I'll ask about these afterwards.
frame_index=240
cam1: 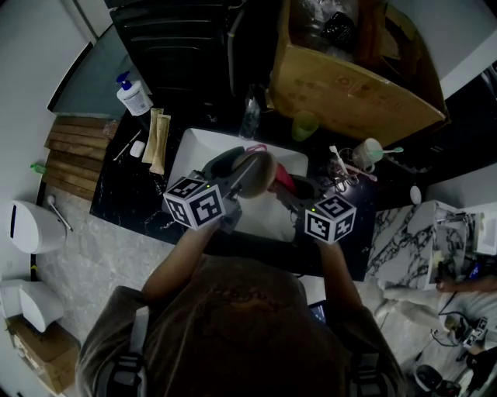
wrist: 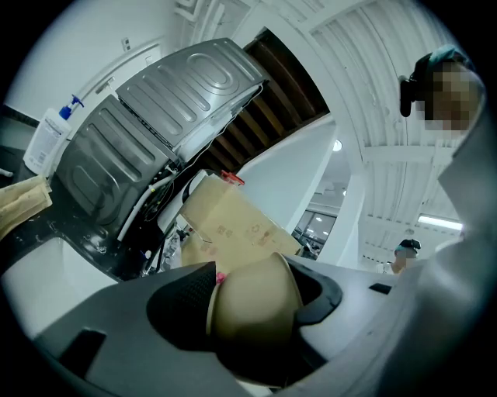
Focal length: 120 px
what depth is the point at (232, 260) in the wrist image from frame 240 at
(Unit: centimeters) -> 38.4 cm
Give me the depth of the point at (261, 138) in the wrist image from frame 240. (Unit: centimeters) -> 164.1 cm
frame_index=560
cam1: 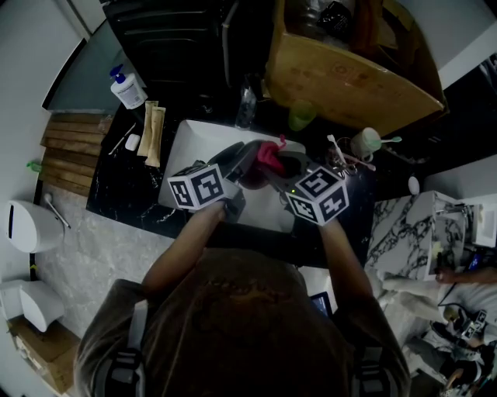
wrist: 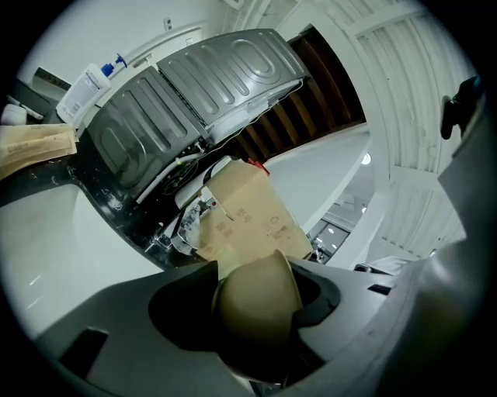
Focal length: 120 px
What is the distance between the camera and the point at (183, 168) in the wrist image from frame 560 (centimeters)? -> 65.5 cm
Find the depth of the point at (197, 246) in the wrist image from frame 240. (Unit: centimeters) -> 32.2 cm
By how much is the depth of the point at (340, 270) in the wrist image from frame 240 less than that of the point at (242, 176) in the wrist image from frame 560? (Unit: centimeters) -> 31.3 cm
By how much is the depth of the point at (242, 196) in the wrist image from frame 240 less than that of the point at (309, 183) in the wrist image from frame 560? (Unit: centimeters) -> 68.5 cm
